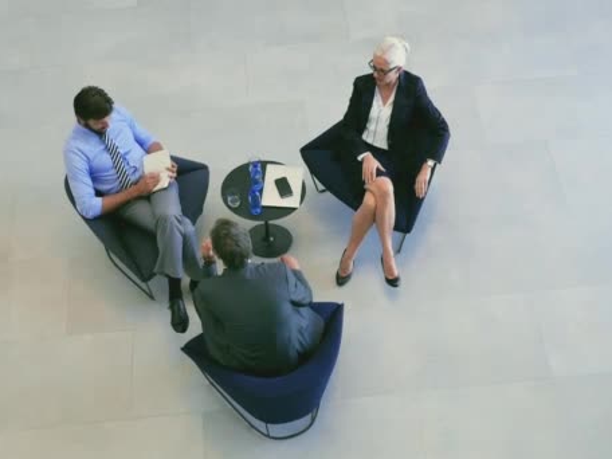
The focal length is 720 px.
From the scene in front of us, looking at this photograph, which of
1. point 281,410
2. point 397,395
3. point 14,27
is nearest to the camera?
point 281,410

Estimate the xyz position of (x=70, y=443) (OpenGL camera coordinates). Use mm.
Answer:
(-1153, -1048, -3499)

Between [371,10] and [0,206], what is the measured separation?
2927 mm

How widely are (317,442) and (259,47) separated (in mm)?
2865

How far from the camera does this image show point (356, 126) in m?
3.98

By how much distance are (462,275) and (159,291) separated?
169 cm

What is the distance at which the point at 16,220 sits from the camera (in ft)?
14.2

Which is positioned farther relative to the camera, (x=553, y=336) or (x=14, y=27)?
(x=14, y=27)

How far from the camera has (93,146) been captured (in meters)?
3.61

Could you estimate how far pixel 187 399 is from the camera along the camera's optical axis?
362cm

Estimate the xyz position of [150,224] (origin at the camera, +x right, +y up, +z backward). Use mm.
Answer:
(-800, 24, -3692)

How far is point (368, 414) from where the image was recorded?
3.56 m

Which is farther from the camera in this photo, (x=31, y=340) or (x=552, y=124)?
(x=552, y=124)

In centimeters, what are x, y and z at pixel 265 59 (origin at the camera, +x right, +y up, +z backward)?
(-29, 119, -504)

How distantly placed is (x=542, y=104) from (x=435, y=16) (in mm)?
1087

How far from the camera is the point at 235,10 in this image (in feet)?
17.5

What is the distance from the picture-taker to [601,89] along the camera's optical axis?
15.7 ft

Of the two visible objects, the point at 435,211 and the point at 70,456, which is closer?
the point at 70,456

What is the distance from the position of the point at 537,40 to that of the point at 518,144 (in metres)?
1.00

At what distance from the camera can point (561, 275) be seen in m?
3.98

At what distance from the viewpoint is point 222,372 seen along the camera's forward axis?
3051 mm

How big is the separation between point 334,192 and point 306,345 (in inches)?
43.6

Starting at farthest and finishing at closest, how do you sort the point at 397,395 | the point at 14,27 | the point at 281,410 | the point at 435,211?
the point at 14,27
the point at 435,211
the point at 397,395
the point at 281,410
